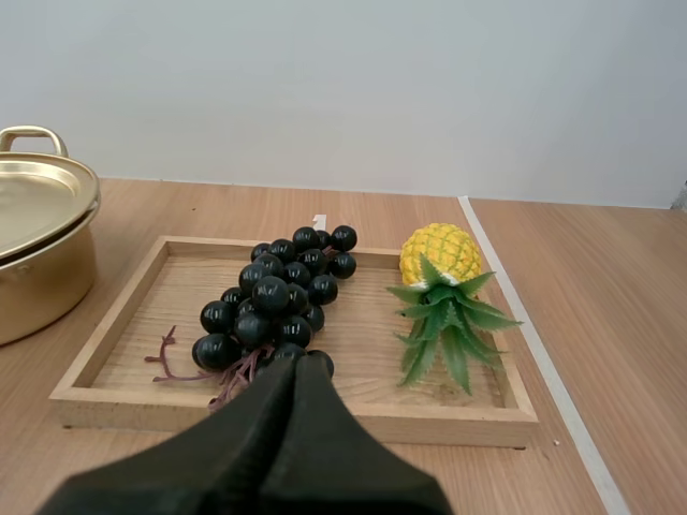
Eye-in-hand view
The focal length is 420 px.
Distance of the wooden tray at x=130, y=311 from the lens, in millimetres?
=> 284 mm.
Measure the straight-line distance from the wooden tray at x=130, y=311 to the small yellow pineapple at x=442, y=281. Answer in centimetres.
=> 21.1 cm.
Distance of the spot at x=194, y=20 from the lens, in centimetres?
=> 38.1 cm.
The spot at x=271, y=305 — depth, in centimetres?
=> 22.8 cm.
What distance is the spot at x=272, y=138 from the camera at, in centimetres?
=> 44.9 cm.
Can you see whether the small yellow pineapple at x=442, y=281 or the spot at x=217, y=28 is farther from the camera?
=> The spot at x=217, y=28.
